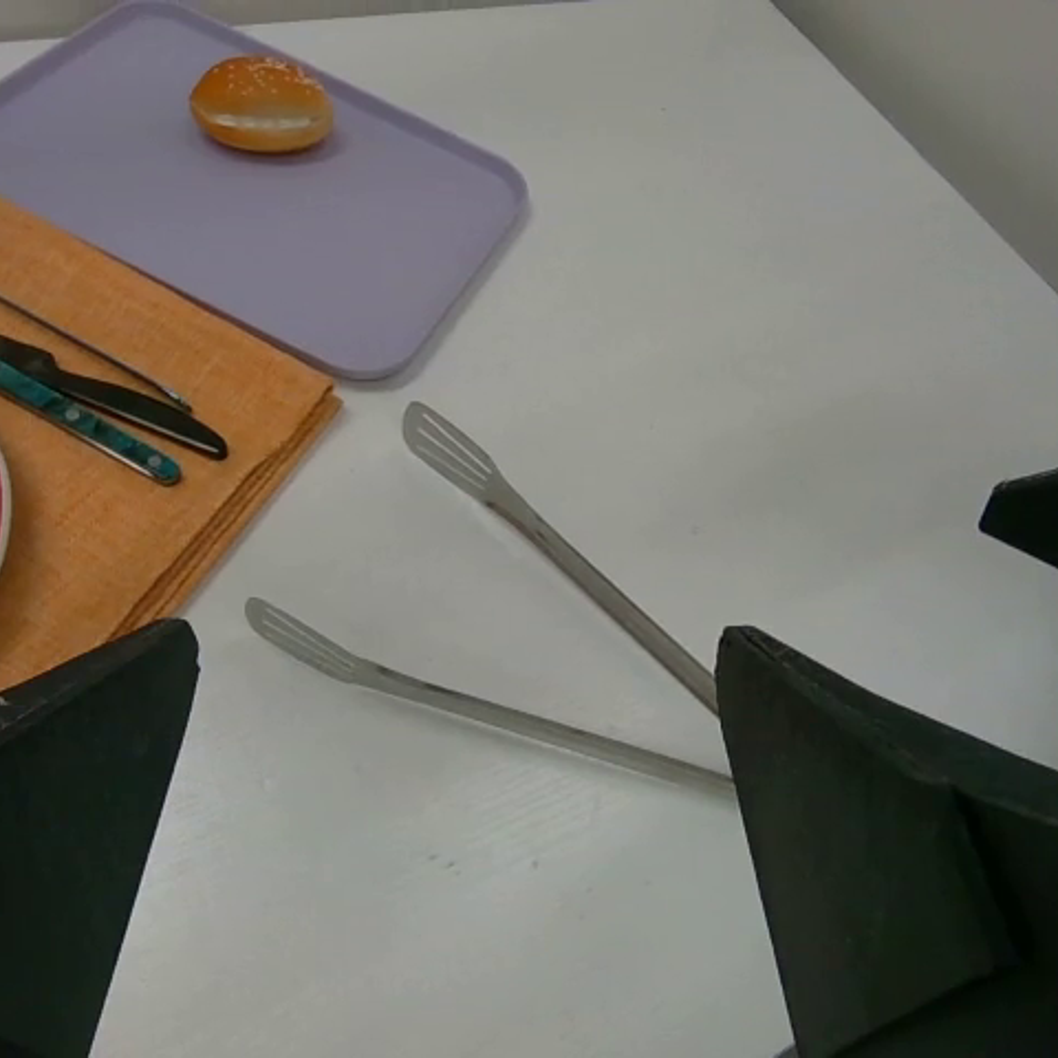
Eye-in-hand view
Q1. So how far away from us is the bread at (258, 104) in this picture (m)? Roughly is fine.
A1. 0.51 m

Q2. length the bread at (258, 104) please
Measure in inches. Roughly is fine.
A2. 3 in

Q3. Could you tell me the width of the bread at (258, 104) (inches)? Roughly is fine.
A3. 2 in

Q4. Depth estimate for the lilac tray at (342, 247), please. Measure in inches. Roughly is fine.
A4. 20 in

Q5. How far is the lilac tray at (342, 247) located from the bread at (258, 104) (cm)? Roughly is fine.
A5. 10 cm

